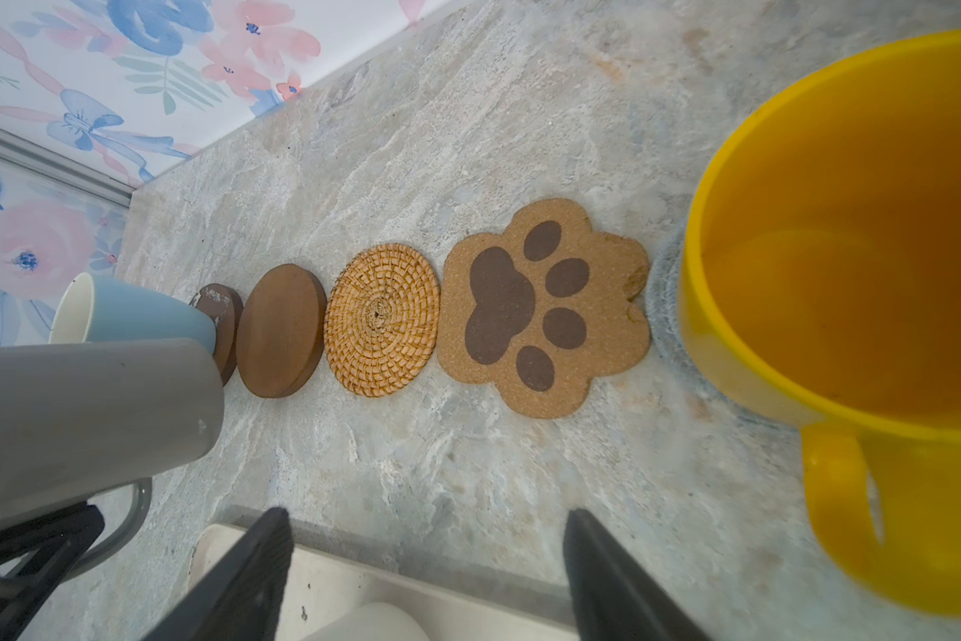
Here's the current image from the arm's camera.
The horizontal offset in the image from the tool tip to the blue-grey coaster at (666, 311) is 4.6 in to the right.
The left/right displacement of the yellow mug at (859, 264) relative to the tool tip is 6.7 in to the right.
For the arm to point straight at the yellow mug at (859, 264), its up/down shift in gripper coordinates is 1.4 in up.
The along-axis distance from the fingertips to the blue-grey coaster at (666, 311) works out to 4.0 in.
